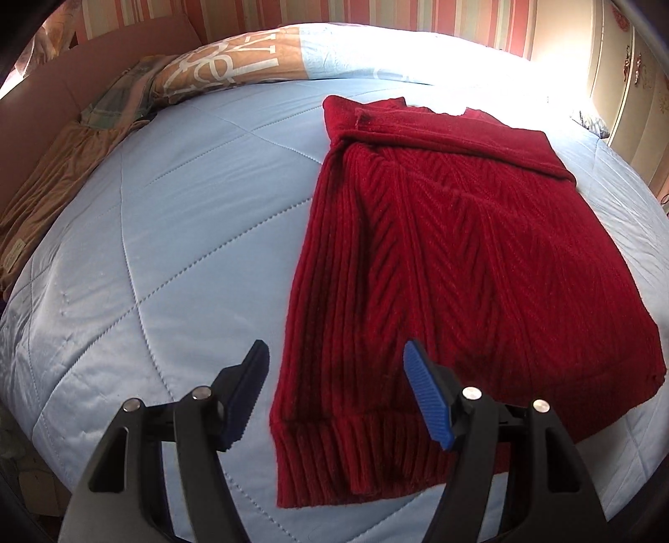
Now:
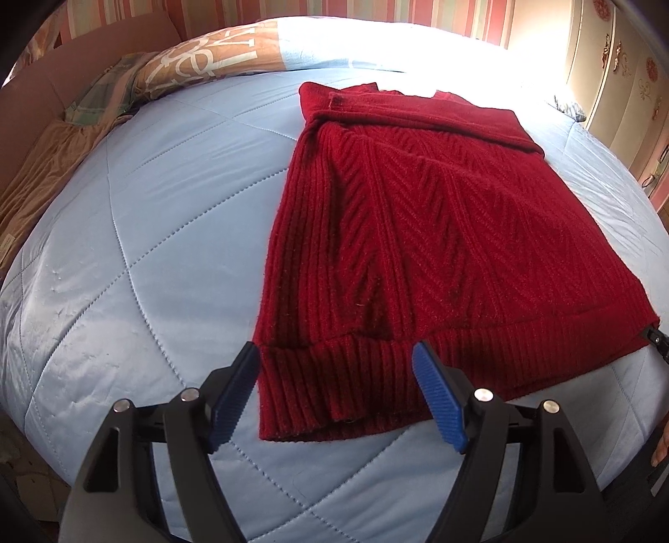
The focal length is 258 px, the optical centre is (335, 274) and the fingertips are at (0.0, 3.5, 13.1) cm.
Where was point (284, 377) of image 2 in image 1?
[304, 452]
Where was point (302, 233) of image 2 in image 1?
[327, 288]
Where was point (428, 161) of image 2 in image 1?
[465, 198]
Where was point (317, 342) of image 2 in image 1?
[340, 416]
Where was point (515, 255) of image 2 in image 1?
[548, 310]
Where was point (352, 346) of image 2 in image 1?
[376, 423]
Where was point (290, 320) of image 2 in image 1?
[312, 393]
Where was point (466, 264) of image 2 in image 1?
[499, 324]
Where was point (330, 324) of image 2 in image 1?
[354, 400]
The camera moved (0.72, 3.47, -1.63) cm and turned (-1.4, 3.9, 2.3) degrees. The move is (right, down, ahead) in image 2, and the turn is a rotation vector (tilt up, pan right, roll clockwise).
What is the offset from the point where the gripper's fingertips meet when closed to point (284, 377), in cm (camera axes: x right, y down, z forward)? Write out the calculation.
In image 1: (304, 452)
Lens distortion: too large to triangulate
Depth ≈ 12.4 cm
Right of the camera ≈ -2.6 cm
Down from the camera ≈ 5.3 cm
Offset = (right, down, depth) - fingertips = (-2.6, 5.3, 12.4) - (0.0, 3.5, 13.1) = (-2.6, 1.8, -0.7) cm
If I closed now, would that point be between the fingertips? maybe
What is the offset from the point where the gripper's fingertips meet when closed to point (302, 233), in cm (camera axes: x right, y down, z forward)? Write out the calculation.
In image 1: (327, 288)
Lens distortion: small
Corrected for the turn = (327, 288) rotated by (1.4, -3.9, -2.3) degrees = (310, 282)
Disparity in y = 282 - 233 = 49 px
Pixels from centre = 282 - 274 = 8 px
Depth = (focal length × move down - pixels from centre × move ahead) / disparity = (258 × 3.47 - 8 × (-1.63)) / 49 = (895.26 - (-13.04)) / 49 = 908.3 / 49 = 18.5 cm
Right of the camera = (x - centre x) × depth / focal length = (302 - 335) × 18.5 / 258 = -2.4 cm
Down from the camera = (y - centre y) × depth / focal length = (233 - 274) × 18.5 / 258 = -2.9 cm
Offset = (right, down, depth) - fingertips = (-2.4, -2.9, 18.5) - (0.0, 3.5, 13.1) = (-2.4, -6.4, 5.4) cm
If I closed now, would that point be between the fingertips? no
